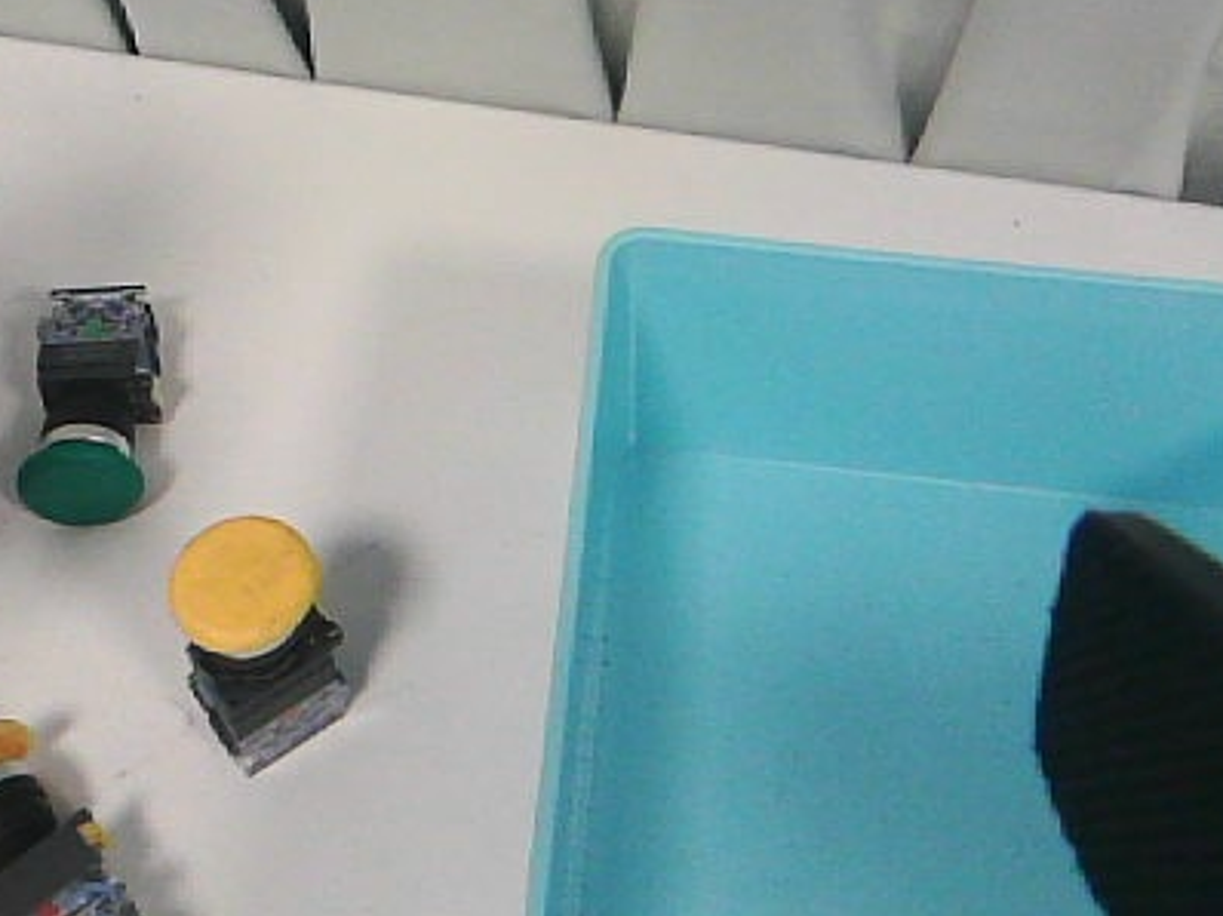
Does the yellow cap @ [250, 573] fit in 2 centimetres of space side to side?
No.
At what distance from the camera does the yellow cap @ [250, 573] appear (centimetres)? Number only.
39.1
